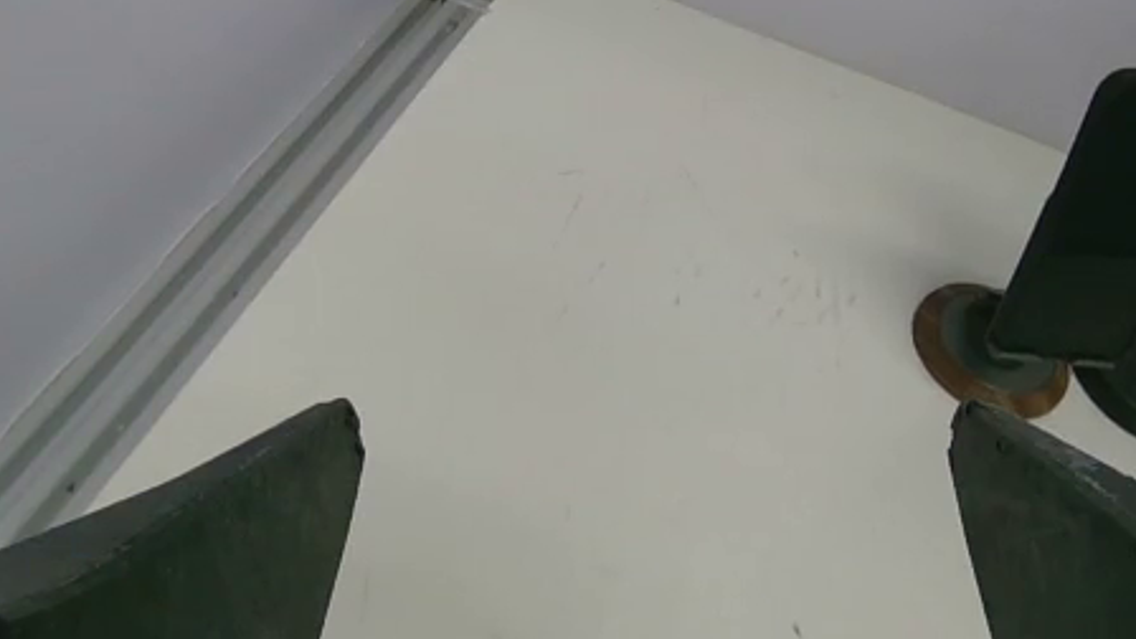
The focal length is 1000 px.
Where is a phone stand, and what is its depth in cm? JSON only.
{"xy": [954, 318], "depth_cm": 56.4}
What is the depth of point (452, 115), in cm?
59.6
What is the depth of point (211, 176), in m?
0.55
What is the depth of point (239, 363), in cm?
45.8
